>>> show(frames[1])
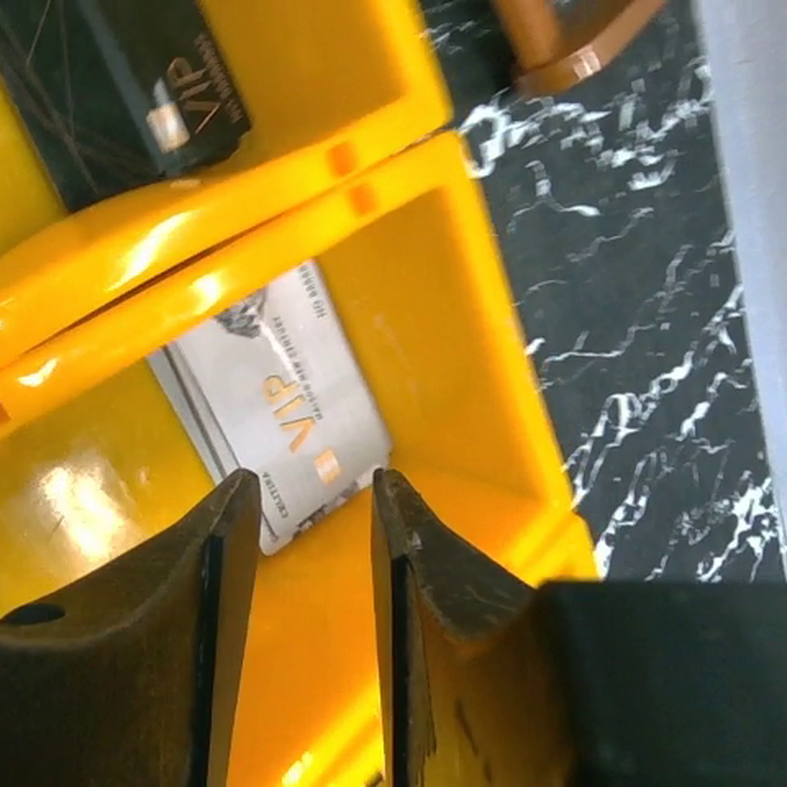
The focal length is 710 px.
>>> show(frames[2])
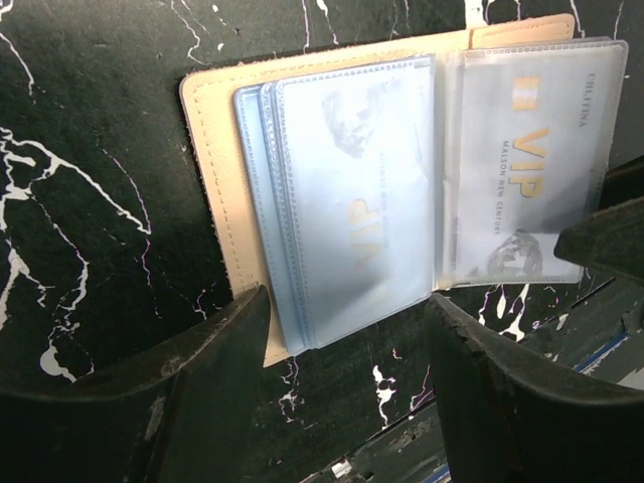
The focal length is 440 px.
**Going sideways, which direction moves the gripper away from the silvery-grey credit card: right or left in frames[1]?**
Right

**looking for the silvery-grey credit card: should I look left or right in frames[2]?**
Right

